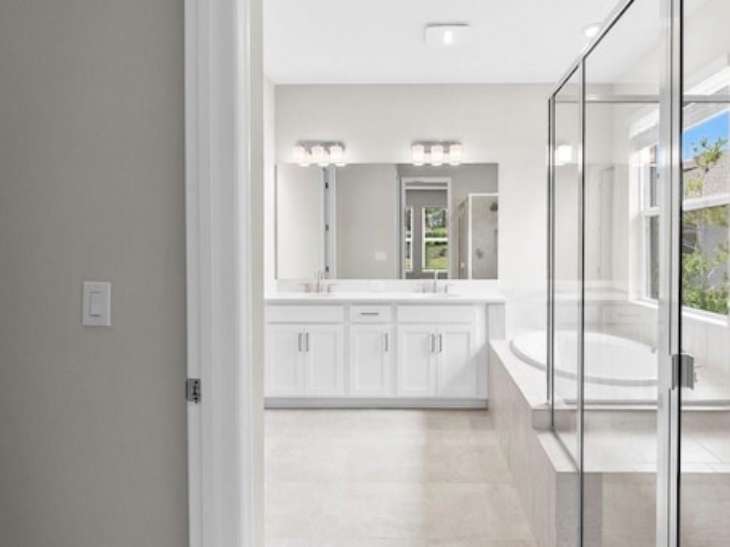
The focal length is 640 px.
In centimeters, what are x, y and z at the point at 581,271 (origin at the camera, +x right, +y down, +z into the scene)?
(74, -1, 214)

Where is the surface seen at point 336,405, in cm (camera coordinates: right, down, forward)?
(-19, 91, 450)

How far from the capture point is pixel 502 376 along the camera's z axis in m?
3.45

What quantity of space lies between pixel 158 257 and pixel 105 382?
0.98ft

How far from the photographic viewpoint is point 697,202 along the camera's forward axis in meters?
1.18

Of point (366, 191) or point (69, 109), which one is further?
point (366, 191)

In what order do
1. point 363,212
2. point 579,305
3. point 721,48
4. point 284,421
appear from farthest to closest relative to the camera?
point 363,212 → point 284,421 → point 579,305 → point 721,48

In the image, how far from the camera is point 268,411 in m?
4.49

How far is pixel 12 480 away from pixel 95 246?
0.55 meters

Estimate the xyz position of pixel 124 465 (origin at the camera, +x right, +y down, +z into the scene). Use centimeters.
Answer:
(-52, 42, 144)

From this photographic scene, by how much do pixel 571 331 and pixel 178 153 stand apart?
4.94 feet

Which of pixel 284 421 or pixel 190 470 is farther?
pixel 284 421

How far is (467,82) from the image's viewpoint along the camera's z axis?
15.7 feet

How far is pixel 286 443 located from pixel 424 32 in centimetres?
254

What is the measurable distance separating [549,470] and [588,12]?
250cm

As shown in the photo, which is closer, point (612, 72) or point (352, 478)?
point (612, 72)

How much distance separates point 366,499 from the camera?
2.89 metres

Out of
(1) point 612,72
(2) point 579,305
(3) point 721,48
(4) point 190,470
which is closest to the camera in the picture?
(3) point 721,48

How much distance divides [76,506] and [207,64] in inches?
39.2

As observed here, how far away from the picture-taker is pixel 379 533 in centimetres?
257

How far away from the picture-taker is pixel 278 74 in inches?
184

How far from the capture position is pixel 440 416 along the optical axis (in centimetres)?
423

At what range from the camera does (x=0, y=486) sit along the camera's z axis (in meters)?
1.48
